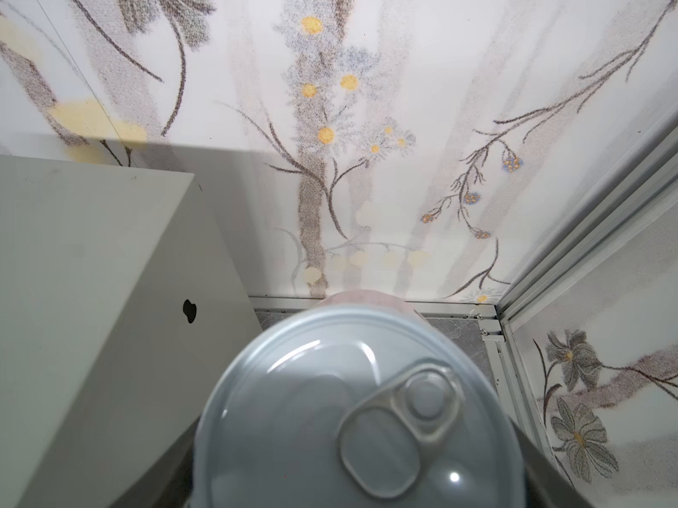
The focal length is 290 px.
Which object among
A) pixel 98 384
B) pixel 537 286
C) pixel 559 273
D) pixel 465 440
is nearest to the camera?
pixel 465 440

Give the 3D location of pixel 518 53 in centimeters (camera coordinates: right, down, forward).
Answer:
(16.3, -17.1, 24.7)

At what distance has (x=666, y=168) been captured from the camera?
0.292 meters

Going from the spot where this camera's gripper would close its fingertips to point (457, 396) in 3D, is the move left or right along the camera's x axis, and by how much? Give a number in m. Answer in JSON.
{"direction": "right", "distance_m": 0.023}

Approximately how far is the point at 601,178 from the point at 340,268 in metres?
0.388

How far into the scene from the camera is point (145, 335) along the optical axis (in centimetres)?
18.2

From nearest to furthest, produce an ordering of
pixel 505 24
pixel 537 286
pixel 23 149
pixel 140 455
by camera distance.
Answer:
pixel 140 455
pixel 505 24
pixel 23 149
pixel 537 286

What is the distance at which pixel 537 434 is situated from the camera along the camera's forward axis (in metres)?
0.485

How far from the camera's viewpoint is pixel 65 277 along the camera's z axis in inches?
6.62

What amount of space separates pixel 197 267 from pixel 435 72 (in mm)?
269

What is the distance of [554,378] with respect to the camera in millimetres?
471

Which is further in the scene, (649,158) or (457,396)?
(649,158)

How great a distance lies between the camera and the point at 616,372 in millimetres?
365

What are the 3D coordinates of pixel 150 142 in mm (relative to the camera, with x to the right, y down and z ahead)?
(-214, -120, 334)

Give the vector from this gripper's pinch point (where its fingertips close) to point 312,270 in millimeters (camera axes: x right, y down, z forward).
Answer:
(-48, -21, 426)

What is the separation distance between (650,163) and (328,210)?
38.4 centimetres

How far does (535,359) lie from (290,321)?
0.605 metres

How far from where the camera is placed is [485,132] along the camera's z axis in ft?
1.013

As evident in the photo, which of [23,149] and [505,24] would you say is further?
[23,149]

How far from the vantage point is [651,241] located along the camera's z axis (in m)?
0.322

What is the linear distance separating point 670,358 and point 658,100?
260 mm

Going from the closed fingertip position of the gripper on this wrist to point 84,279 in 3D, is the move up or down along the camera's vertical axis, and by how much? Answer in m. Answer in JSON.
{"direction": "up", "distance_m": 0.034}

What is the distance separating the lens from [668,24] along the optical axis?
222mm

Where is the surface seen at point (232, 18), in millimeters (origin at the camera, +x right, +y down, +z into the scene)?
(-89, -186, 239)

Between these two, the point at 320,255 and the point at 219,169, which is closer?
the point at 219,169

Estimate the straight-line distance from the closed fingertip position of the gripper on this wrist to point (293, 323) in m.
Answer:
0.044

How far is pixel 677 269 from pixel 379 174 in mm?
344
